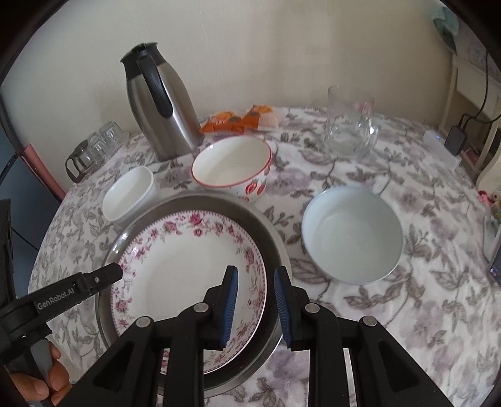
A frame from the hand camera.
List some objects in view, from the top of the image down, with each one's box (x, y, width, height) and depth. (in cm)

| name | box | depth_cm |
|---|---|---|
| clear glass cup | [324, 85, 55, 72] | 26.4 |
| orange snack packet | [241, 105, 44, 26] | 35.4 |
| orange snack packet | [200, 111, 44, 23] | 37.5 |
| clear glass cup | [99, 121, 29, 34] | 46.5 |
| clear glass cup | [87, 132, 24, 36] | 43.6 |
| white bowl with red rim | [191, 136, 81, 66] | 31.9 |
| small white bowl | [102, 166, 57, 61] | 32.0 |
| small white bowl | [302, 186, 101, 99] | 20.7 |
| round metal tray | [96, 192, 195, 205] | 13.3 |
| white floral plate | [111, 211, 155, 162] | 21.2 |

